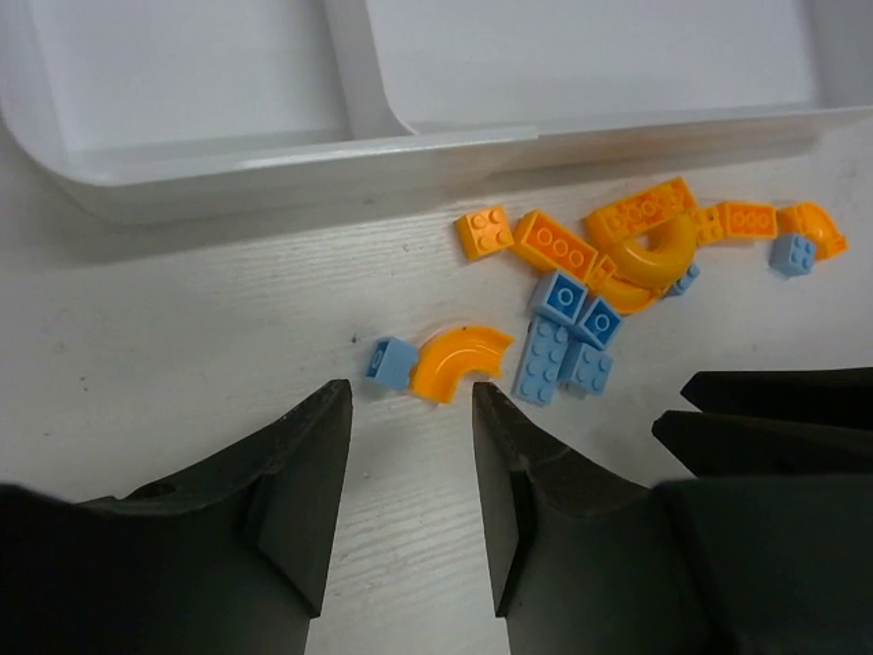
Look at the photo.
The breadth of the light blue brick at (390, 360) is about 1.3 cm.
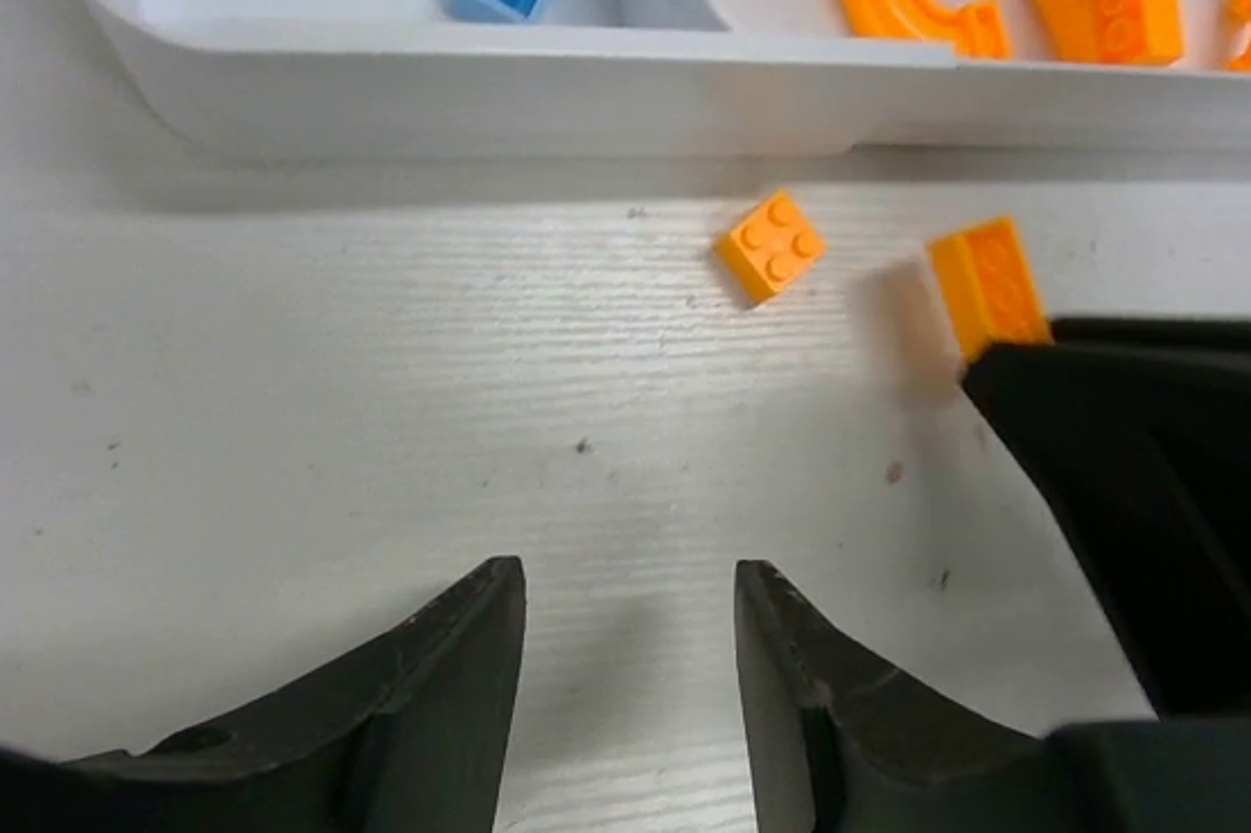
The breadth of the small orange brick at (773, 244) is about 1.9 cm.
